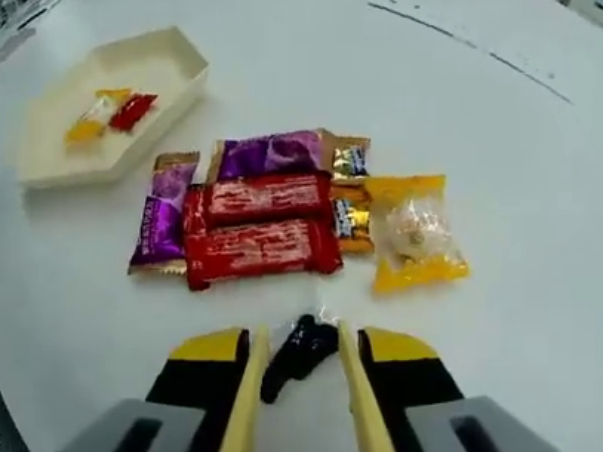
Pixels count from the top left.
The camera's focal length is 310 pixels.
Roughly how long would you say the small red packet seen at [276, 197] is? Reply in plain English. 73 millimeters.
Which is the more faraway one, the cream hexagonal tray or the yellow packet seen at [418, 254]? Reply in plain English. It would be the cream hexagonal tray.
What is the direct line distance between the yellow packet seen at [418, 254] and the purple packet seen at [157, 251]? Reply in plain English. Roughly 144 millimeters.
